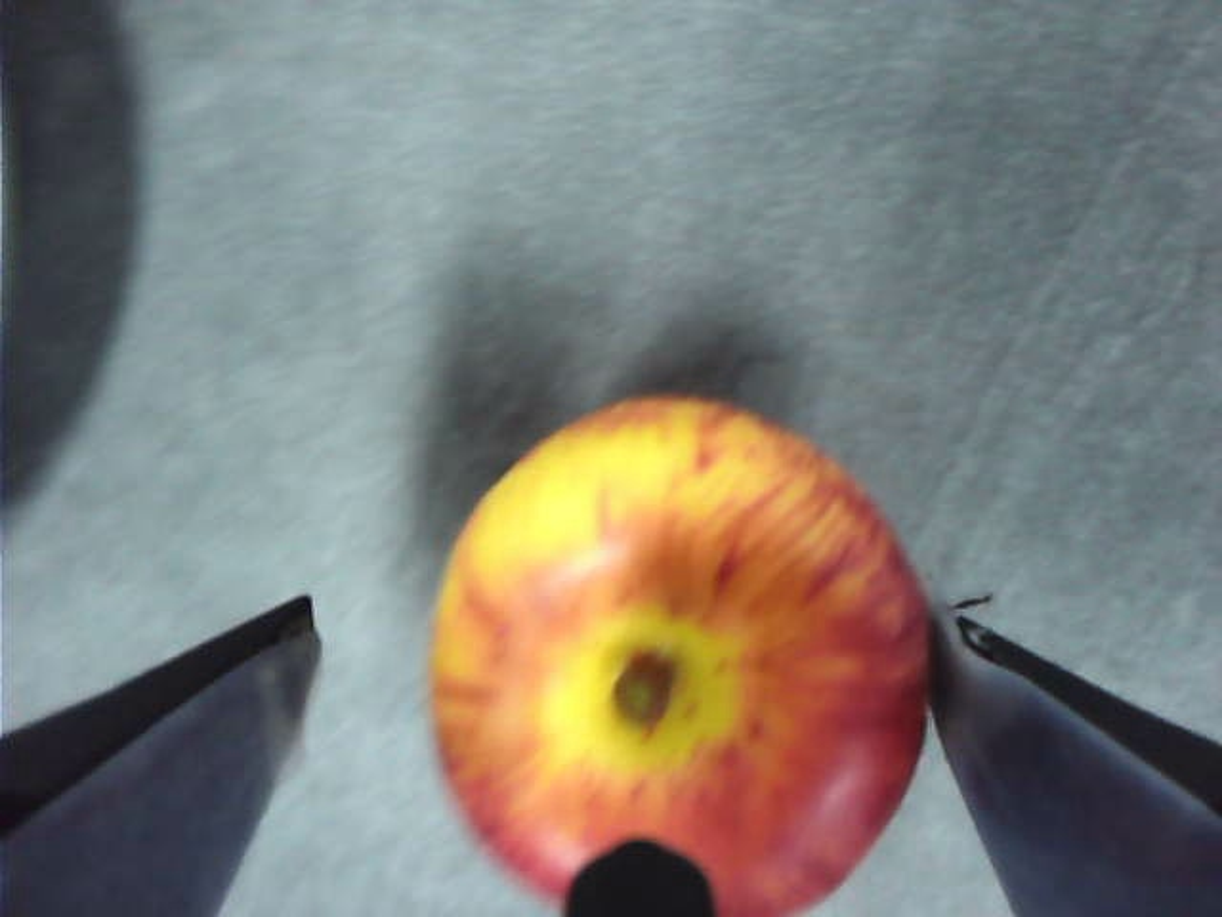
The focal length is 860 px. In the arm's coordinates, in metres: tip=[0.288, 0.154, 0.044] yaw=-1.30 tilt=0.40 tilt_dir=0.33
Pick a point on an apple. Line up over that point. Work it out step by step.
Apple: pixel (678, 660)
Where the gripper would land: (625, 622)
Offset right in the picture ~ 0.007 m
Offset up in the picture ~ 0.000 m
Picture right, in the arm's axes = (cos(yaw), sin(yaw)) = (cos(-1.30), sin(-1.30)) = (0.267, -0.964)
Picture up, in the arm's axes = (-sin(yaw), cos(yaw)) = (0.964, 0.267)
Move = offset right * picture right + offset up * picture up = 0.007 * (0.267, -0.964) + 0.000 * (0.964, 0.267) = (0.002, -0.007) m
Goal = tip + move = (0.288, 0.154) + (0.002, -0.007) = (0.290, 0.147) m
Length of the move = sqrt(0.002**2 + (-0.007)**2) = 0.007 m
Lined up before moving (within 0.02 m)? 0.007 < 0.02, so yes
